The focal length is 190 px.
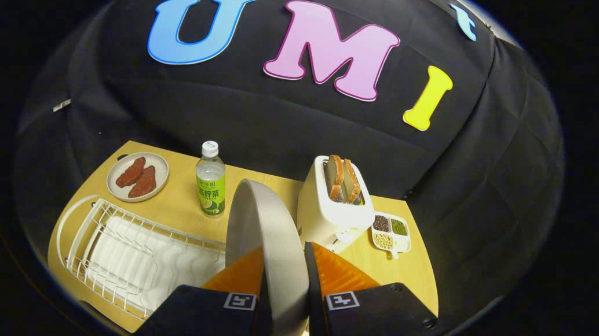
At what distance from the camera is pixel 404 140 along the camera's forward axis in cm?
63.9

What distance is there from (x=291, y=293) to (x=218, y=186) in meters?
0.297

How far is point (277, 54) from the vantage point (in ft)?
1.306

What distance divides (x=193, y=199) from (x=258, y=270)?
0.398 metres

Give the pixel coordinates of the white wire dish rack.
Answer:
(136,249)

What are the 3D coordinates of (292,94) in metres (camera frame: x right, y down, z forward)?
(-0.017, -0.231, 0.483)

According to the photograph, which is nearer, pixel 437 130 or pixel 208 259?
pixel 208 259

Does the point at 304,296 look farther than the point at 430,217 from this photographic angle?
No

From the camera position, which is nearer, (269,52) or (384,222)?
(269,52)

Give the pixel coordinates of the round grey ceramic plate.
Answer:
(264, 226)

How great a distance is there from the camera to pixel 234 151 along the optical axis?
1.943ft

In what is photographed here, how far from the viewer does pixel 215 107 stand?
48.1cm

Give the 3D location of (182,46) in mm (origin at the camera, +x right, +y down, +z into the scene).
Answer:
(-306, -377, 328)

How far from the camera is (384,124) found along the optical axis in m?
0.579

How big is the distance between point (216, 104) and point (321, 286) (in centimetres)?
54.2

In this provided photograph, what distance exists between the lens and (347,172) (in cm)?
39.9

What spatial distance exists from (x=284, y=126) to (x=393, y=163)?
474mm

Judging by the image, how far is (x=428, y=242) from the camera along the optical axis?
754 mm

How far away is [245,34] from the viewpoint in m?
0.346
